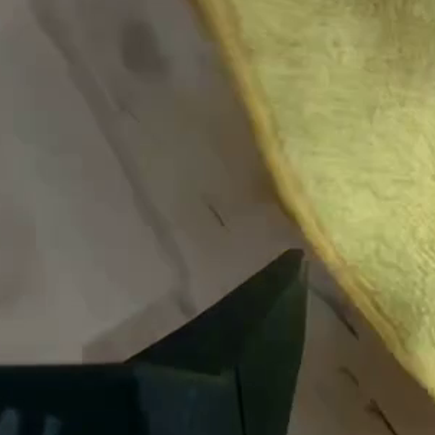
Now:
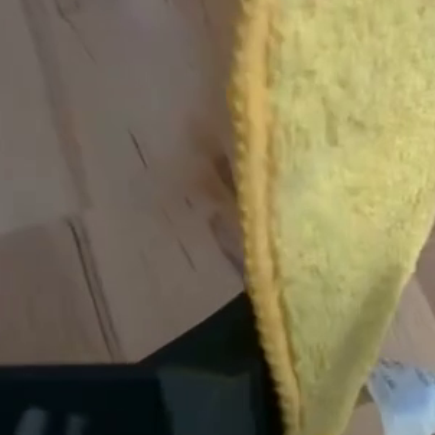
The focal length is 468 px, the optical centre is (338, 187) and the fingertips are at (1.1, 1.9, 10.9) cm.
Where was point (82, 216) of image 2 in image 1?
[187, 289]
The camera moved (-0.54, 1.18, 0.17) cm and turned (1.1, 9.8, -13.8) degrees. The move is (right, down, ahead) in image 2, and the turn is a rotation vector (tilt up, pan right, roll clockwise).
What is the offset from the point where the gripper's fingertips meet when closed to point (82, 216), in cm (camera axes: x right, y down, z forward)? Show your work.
Match in image 1: (187, 289)
Lens distortion: small
With the camera's turn undone = (187, 289) rotated by (-1.1, -9.8, 13.8) degrees = (69, 254)
Disparity in y = 254 - 216 = 38 px
Pixels from centre = 254 - 187 = 67 px
Depth = (focal length × move down - pixels from centre × move ahead) / disparity = (468 × 1.18 - 67 × 0.17) / 38 = (552.24 - 11.39) / 38 = 540.85 / 38 = 14.2 cm
Right of the camera = (x - centre x) × depth / focal length = (82 - 338) × 14.2 / 468 = -7.8 cm
Down from the camera = (y - centre y) × depth / focal length = (216 - 187) × 14.2 / 468 = 0.9 cm
Offset = (right, down, depth) - fingertips = (-7.8, 0.9, 14.2) - (1.1, 1.9, 10.9) = (-8.9, -1.0, 3.3) cm
Would closing now pinch that exact spot? no
